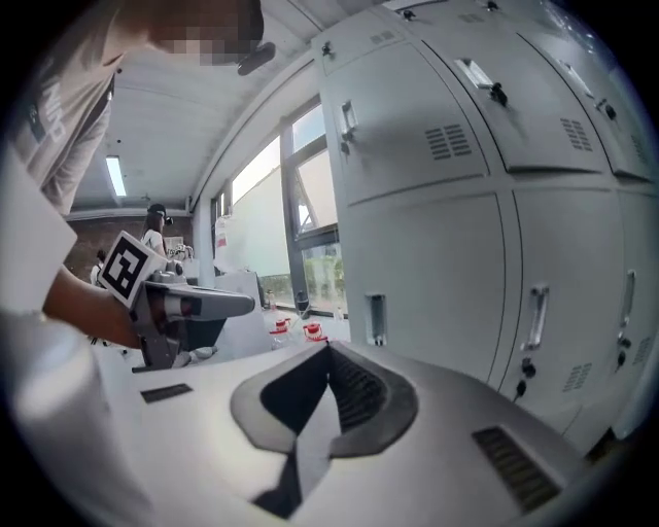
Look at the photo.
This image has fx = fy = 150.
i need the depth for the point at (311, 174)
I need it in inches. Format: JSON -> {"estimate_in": 54}
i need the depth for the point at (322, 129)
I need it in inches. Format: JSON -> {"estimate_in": 48}
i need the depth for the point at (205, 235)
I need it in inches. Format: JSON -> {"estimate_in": 109}
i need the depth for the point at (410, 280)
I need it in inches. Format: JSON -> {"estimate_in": 10}
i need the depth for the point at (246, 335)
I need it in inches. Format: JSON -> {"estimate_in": 44}
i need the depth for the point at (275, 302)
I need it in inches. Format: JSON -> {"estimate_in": 71}
